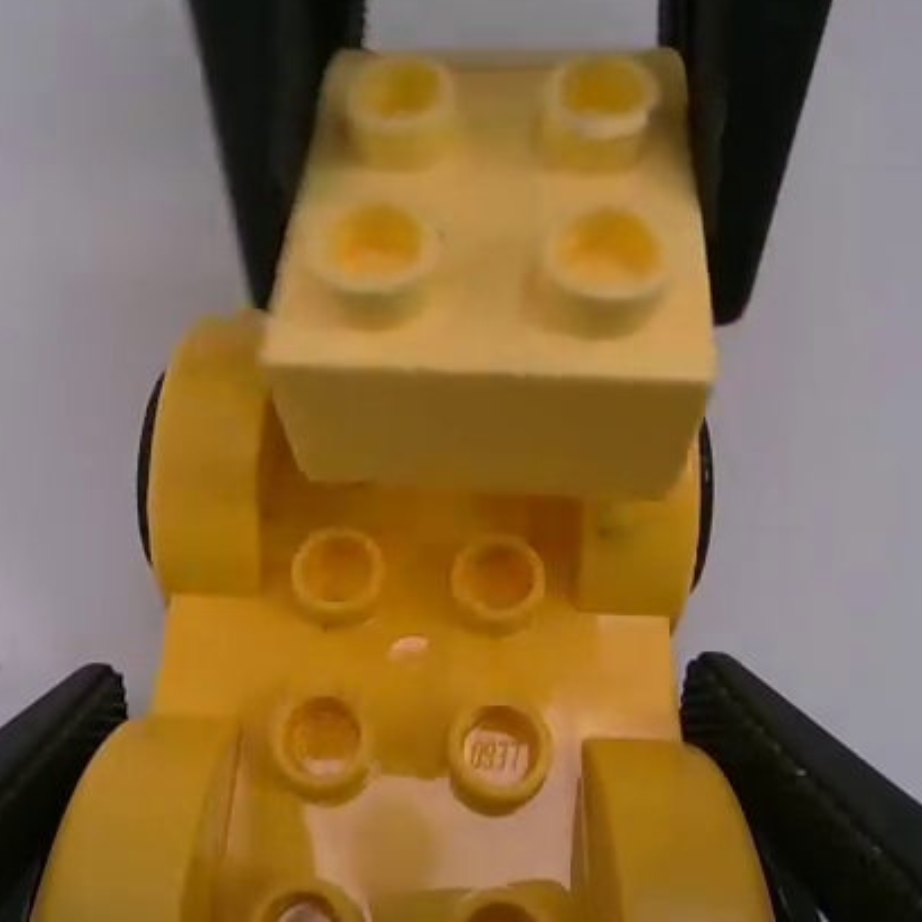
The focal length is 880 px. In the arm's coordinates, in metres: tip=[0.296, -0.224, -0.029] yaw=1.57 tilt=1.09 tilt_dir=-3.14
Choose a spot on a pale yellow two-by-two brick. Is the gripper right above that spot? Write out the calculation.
Pale yellow two-by-two brick: pixel (490, 382)
Where the gripper would land: (404, 709)
Error right in the image ≈ 0.007 m
Error up in the image ≈ 0.008 m
Image right, in the arm's axes = (cos(yaw), sin(yaw)) = (cos(1.57), sin(1.57)) = (0.001, 1.000)
Image up, in the arm's axes = (-sin(yaw), cos(yaw)) = (-1.000, 0.001)
Move = error right × image right + error up × image up = 0.007 × (0.001, 1.000) + 0.008 × (-1.000, 0.001) = (-0.008, 0.007) m
Target = tip + move = (0.296, -0.224) + (-0.008, 0.007) = (0.288, -0.217) m
Distance to move = √((-0.008)² + 0.007²) = 0.011 m
Lined up (within 0.02 m)? 0.011 < 0.02, so yes
